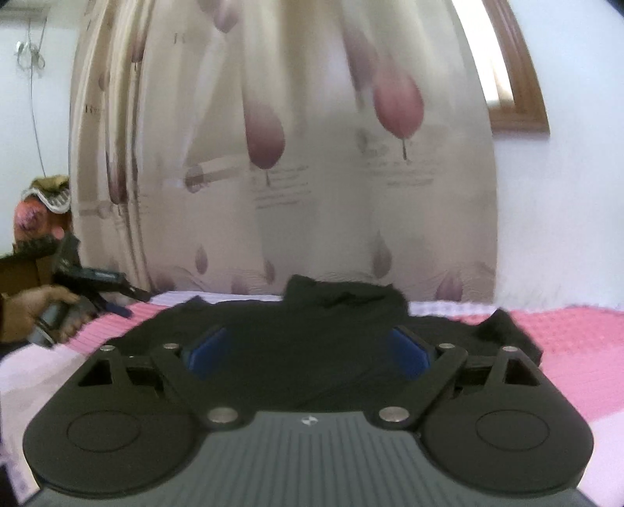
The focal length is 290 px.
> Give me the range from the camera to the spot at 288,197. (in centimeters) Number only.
57.5
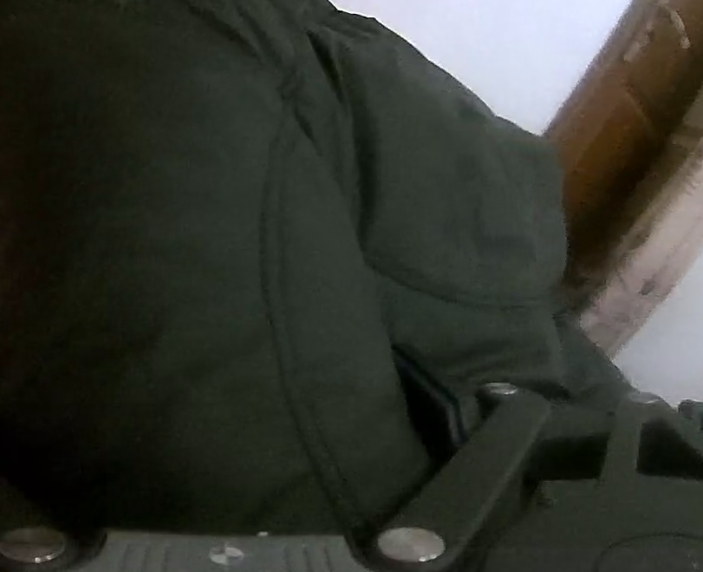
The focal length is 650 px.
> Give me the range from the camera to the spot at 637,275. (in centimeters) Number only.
148.4
